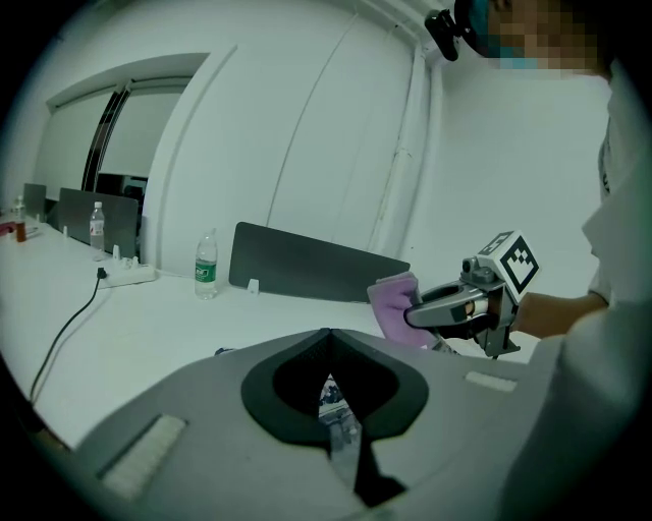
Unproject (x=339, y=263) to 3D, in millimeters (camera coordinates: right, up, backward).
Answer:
(42, -27, -614)

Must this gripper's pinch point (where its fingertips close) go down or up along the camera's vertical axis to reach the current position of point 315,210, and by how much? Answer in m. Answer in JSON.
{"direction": "up", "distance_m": 0.257}

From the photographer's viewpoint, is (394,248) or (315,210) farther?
(394,248)

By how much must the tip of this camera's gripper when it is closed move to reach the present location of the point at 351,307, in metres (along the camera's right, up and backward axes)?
(0.093, -0.177, -0.550)

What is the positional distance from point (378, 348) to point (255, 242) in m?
0.512

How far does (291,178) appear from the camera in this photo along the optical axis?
0.590m

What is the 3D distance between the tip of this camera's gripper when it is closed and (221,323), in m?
0.393

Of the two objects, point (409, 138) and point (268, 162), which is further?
point (409, 138)

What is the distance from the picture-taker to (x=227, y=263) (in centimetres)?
57.9

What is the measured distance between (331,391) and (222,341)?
0.266 meters

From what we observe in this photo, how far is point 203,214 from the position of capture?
504 mm

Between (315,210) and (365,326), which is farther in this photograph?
(315,210)

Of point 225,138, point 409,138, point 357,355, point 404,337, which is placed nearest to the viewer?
point 357,355

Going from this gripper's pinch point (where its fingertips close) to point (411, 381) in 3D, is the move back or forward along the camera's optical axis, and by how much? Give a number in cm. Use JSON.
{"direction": "back", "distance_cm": 6.3}

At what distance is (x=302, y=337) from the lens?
9.1 cm

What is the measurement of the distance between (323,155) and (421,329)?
0.707 meters

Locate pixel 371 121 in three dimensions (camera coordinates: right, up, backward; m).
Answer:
(0.215, 0.689, -0.619)

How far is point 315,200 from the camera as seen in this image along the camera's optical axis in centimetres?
64.6

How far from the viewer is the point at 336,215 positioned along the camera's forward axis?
69.4cm

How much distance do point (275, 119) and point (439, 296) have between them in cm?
80.6

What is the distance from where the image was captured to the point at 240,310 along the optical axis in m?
0.417

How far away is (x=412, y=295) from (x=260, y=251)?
480mm

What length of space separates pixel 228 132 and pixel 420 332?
843 millimetres

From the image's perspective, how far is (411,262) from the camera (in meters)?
0.790

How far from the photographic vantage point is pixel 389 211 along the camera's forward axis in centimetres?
67.9

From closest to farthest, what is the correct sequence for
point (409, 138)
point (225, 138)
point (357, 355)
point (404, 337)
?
point (357, 355) → point (404, 337) → point (225, 138) → point (409, 138)

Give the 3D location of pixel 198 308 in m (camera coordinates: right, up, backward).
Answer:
(-0.375, -0.151, -0.348)
